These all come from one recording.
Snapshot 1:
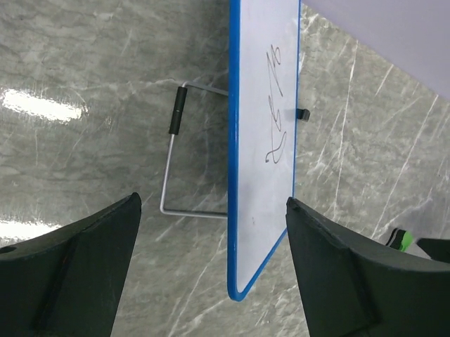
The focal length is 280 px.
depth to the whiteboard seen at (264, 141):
22.4 centimeters
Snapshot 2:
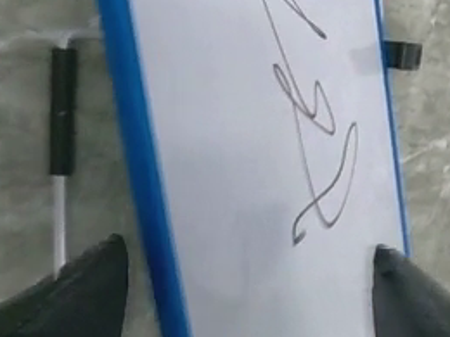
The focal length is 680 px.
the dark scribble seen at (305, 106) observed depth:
22.8 centimeters
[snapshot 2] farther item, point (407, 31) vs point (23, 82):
point (407, 31)
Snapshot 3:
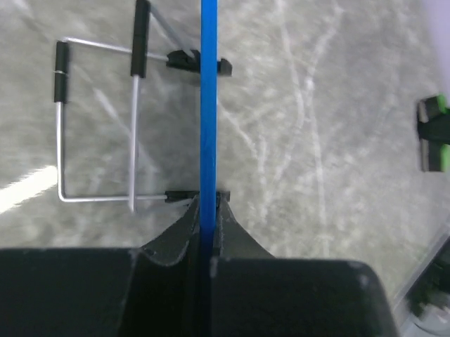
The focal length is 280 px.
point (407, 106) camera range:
52.7 centimeters
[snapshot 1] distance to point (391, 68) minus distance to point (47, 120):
19.9 centimeters
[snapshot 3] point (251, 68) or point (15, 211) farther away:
point (251, 68)
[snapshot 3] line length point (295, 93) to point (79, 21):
27.5 centimeters
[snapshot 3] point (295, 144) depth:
39.3 centimeters
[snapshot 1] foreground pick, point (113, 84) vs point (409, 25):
point (113, 84)
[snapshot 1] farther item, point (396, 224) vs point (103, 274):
point (396, 224)
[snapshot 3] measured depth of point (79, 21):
26.4 centimeters
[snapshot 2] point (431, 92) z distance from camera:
36.6 centimeters
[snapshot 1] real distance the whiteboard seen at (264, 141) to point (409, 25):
30.0 centimeters
